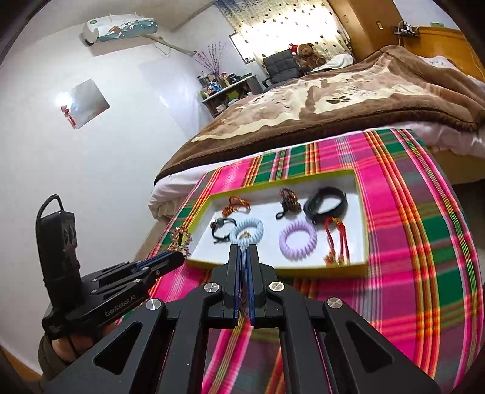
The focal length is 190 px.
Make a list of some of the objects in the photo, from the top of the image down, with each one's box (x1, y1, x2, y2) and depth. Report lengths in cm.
brown teddy bear: [290, 43, 326, 73], 170.0 cm
shallow white box: [187, 169, 368, 277], 32.8 cm
black cord bracelet: [303, 187, 348, 224], 24.8 cm
orange cord bracelet: [222, 196, 250, 218], 35.3 cm
light blue coil bracelet: [230, 218, 264, 247], 28.5 cm
black cord bracelet: [210, 218, 237, 244], 33.6 cm
purple coil hair tie: [279, 221, 317, 260], 21.6 cm

